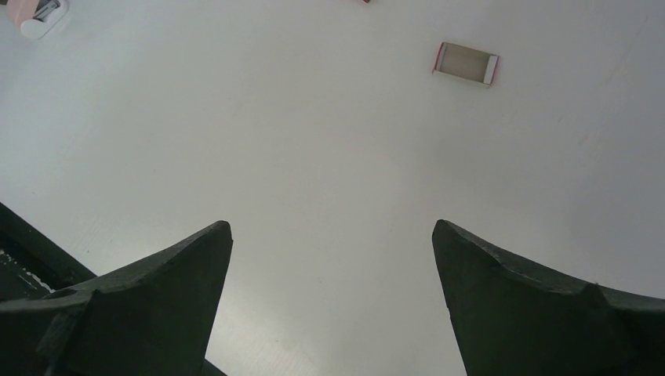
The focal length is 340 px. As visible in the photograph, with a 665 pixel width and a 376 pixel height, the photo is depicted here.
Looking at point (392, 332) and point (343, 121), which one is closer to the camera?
point (392, 332)

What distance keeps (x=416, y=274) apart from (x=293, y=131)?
213 millimetres

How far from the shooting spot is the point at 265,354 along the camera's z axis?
1.187ft

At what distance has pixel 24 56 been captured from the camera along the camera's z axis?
1.415 feet

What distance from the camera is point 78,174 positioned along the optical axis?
404mm

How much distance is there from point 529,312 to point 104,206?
17.75 inches

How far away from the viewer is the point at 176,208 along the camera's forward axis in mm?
391

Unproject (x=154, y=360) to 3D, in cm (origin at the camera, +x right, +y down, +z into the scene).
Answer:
(-4.6, 4.4, 8.5)

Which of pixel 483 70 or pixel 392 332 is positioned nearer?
pixel 392 332

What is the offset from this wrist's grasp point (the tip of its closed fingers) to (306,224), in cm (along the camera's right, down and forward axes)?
(-3.1, 2.4, 23.0)

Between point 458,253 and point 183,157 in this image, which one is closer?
point 458,253

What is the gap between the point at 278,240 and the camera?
14.92 inches

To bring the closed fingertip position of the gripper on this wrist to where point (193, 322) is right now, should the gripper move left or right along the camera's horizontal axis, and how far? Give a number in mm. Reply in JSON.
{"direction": "left", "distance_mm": 44}

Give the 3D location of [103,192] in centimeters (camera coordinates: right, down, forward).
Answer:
(-27.6, 0.5, 39.9)

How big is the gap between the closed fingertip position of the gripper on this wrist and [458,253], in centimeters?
5.5

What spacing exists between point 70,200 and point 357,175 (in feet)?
1.132

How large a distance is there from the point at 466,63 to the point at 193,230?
14.66 inches

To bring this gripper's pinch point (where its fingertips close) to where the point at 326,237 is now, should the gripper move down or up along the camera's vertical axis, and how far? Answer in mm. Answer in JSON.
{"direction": "down", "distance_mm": 38}

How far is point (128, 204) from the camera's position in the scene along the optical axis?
395 mm

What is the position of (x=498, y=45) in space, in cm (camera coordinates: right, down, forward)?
(19.4, -17.1, 39.8)

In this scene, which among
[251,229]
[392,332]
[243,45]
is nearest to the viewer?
[392,332]

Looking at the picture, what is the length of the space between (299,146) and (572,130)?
31.2 cm

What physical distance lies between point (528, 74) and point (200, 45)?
0.398m

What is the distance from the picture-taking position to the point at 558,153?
376 mm

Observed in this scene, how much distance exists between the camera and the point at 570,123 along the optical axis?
0.380 m

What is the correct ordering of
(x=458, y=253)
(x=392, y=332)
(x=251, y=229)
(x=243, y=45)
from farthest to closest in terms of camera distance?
(x=243, y=45), (x=251, y=229), (x=392, y=332), (x=458, y=253)

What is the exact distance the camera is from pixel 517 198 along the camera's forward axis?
0.371 m
